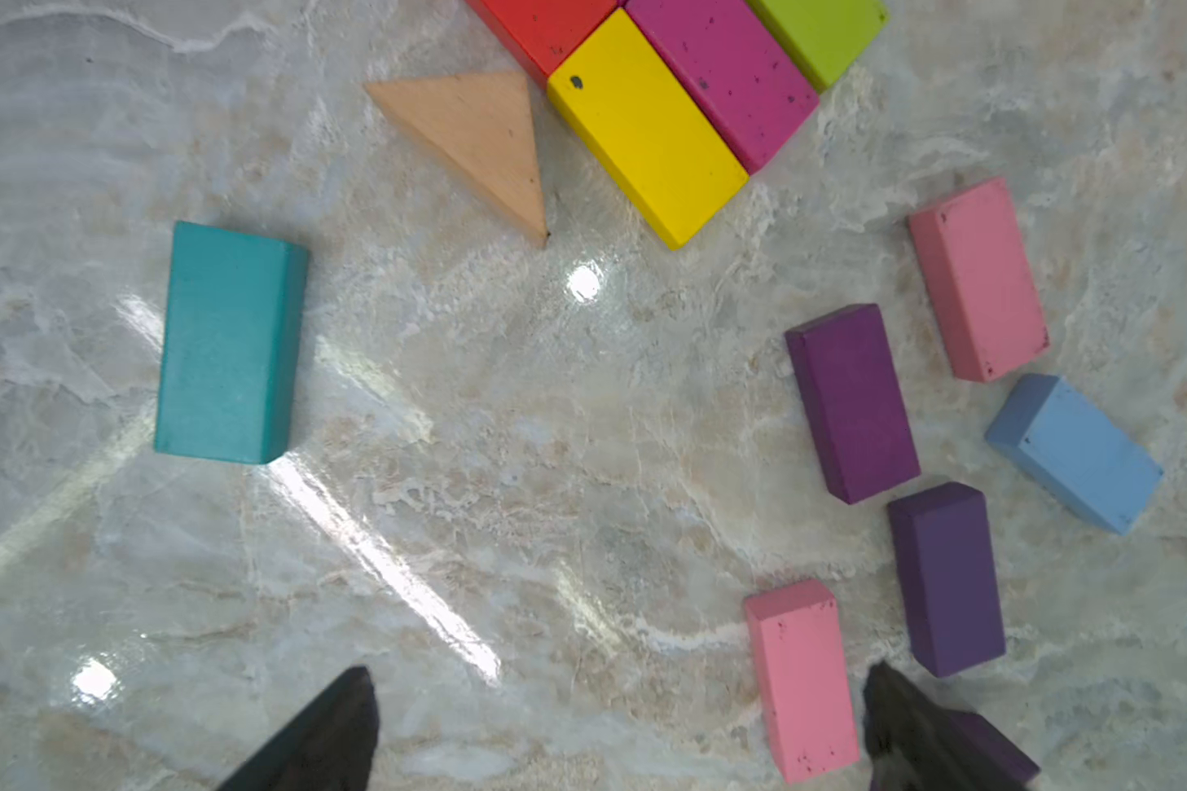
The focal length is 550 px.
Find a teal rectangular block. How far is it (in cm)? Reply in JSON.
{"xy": [236, 275], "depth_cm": 15.1}
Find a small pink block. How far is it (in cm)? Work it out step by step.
Pixel: (969, 248)
Edges: (955, 194), (1006, 372)
Apparent span = √((1006 - 955)² + (372 - 194)²) = 185 px
Actual span ≈ 6.2 cm
Distance from the camera = focal length · actual span / apparent span = 550 · 6.2 / 185 = 18.4 cm
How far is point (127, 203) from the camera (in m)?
0.157
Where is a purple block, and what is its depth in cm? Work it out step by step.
Pixel: (839, 350)
Edges: (830, 313), (876, 493)
Apparent span = √((876 - 830)² + (493 - 313)²) = 186 px
Actual span ≈ 6.1 cm
Distance from the camera = focal length · actual span / apparent span = 550 · 6.1 / 186 = 18.0 cm
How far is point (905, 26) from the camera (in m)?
0.191
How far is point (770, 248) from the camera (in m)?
0.191
